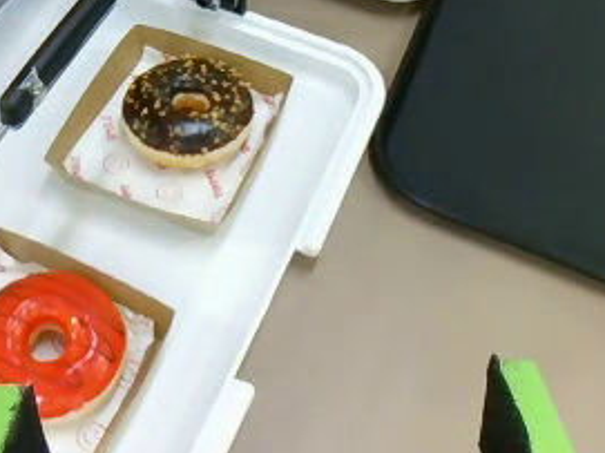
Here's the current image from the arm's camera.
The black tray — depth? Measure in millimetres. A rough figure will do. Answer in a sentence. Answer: The camera is 612mm from the black tray.
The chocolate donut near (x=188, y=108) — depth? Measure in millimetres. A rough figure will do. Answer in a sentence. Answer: The camera is 574mm from the chocolate donut near (x=188, y=108).
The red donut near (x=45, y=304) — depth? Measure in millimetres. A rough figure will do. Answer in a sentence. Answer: The camera is 478mm from the red donut near (x=45, y=304).
